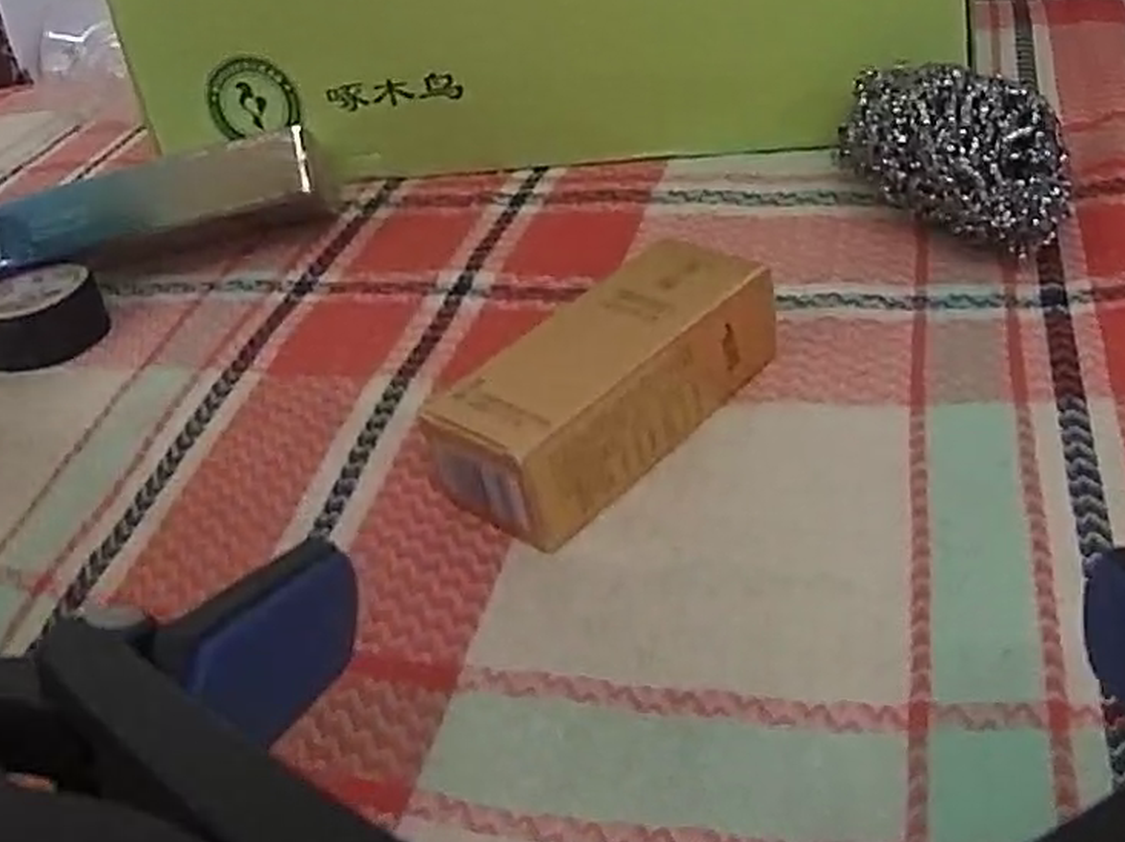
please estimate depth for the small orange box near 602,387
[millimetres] 218 millimetres.
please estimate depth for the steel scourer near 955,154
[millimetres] 281 millimetres.
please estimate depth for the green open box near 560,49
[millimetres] 334 millimetres.
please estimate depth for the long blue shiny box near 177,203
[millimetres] 306 millimetres.
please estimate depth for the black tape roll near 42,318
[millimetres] 285 millimetres.
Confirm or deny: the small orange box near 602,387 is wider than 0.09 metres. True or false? False.
